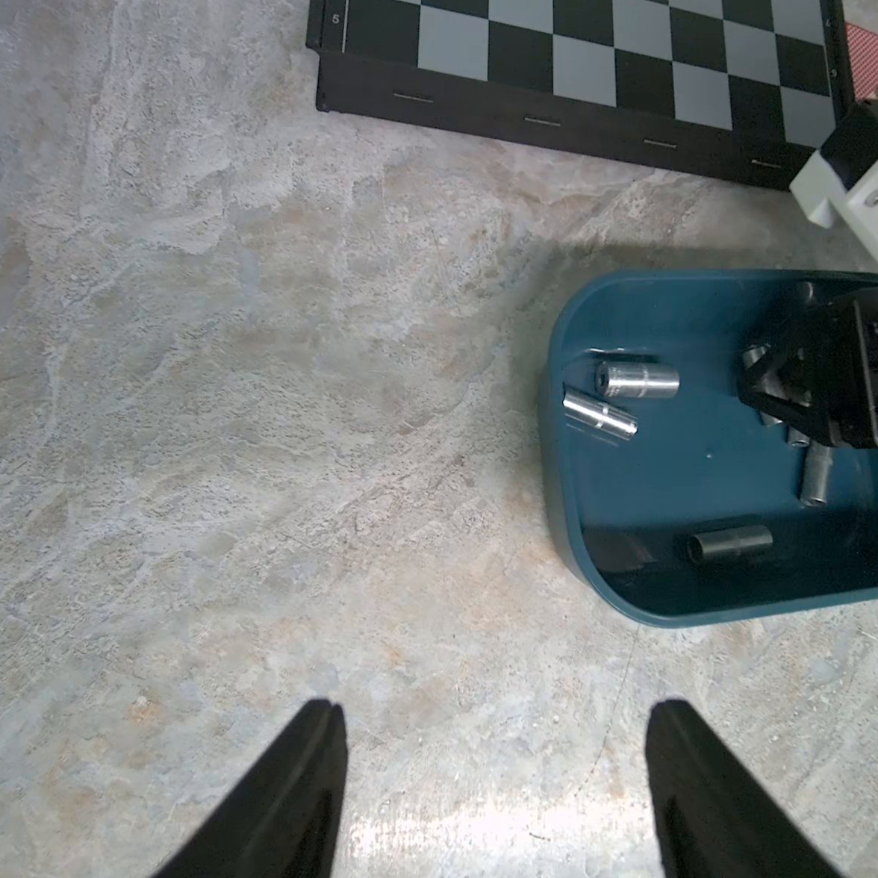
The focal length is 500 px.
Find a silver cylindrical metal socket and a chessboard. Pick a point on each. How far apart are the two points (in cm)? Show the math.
Silver cylindrical metal socket: at (737, 543), depth ~ 29.5 cm
Chessboard: at (672, 76), depth ~ 31.9 cm
Difference in the image plane ~ 27.5 cm
Depth difference = 31.9 - 29.5 = 2.4 cm
Distance = sqrt(difference in the image plane**2 + depth difference**2) = sqrt(27.5**2 + 2.4**2) = 27.6 cm
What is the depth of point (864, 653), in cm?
31.2
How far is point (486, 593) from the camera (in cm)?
27.5
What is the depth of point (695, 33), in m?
0.331
